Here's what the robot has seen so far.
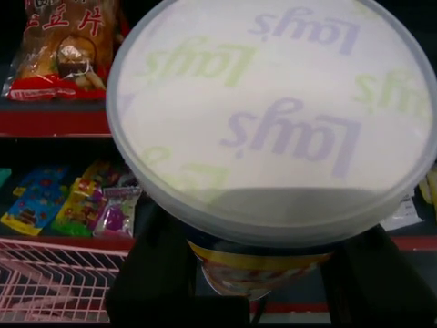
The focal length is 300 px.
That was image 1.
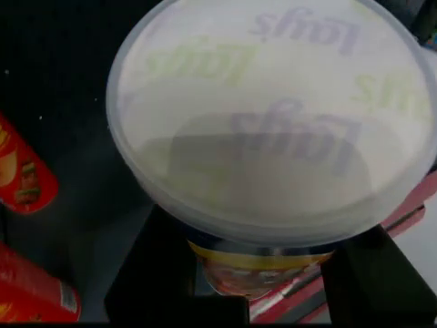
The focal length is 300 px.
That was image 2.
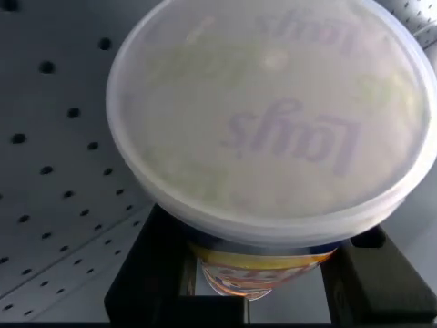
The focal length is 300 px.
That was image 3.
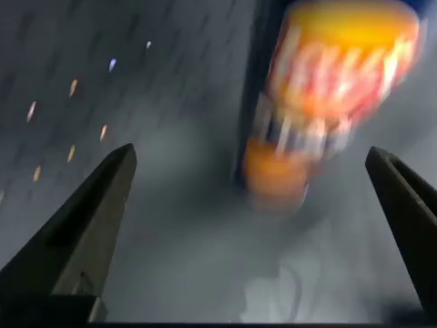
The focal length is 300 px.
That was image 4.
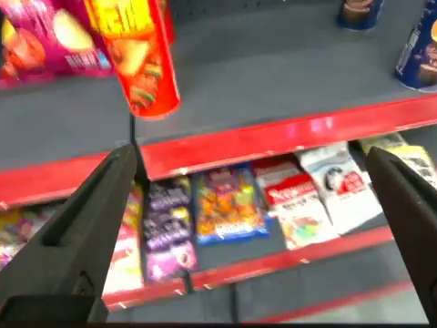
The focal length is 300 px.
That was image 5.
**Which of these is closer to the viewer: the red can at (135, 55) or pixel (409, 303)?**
the red can at (135, 55)

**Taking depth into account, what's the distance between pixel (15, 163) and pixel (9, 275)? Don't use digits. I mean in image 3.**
nine centimetres

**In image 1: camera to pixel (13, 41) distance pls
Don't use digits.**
sixty-one centimetres

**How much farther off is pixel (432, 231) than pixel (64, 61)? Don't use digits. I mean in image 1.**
twenty-eight centimetres

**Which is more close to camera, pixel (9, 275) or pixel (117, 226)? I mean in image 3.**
pixel (9, 275)

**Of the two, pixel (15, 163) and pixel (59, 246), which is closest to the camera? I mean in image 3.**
pixel (15, 163)

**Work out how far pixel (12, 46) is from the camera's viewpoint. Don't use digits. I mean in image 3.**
thirteen centimetres

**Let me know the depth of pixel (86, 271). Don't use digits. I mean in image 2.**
thirty-three centimetres

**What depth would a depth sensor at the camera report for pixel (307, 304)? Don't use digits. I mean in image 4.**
twenty centimetres

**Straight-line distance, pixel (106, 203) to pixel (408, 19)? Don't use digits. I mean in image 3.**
thirty-seven centimetres

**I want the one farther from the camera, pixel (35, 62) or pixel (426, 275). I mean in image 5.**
pixel (35, 62)

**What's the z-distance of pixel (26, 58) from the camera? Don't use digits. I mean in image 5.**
forty-one centimetres

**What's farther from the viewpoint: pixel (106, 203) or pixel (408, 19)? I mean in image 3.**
pixel (408, 19)

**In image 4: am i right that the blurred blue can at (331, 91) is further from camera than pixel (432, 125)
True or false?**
false

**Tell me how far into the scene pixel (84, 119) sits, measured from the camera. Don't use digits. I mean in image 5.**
thirty-seven centimetres

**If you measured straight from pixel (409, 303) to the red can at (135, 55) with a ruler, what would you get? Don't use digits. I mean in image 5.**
one hundred twenty-five centimetres

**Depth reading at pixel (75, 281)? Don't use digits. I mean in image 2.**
thirty-three centimetres

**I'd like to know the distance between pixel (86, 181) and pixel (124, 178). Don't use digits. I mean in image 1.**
eleven centimetres

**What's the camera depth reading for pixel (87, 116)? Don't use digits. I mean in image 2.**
forty-three centimetres

